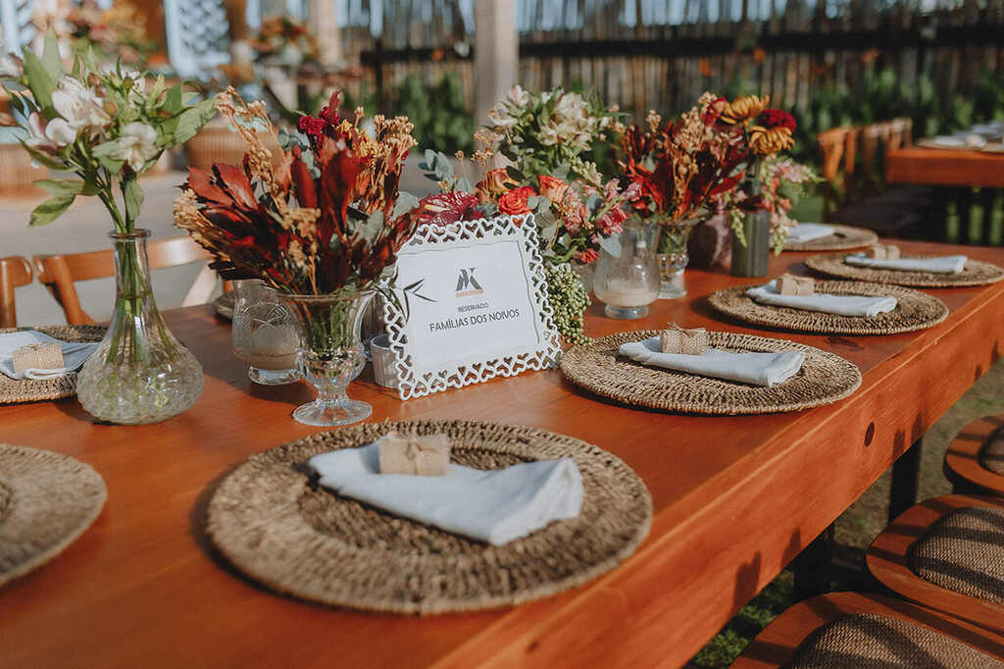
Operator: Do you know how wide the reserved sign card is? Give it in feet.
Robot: 0.7 ft.
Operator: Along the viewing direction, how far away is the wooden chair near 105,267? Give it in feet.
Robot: 6.8 ft.
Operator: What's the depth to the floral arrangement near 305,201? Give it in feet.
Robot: 4.1 ft.
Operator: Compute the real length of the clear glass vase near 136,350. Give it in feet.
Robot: 0.6 ft.
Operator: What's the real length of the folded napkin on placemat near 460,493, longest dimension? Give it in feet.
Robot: 0.7 ft.
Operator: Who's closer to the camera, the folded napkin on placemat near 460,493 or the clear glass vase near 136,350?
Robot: The folded napkin on placemat.
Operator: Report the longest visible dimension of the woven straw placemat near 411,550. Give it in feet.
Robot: 1.2 ft.
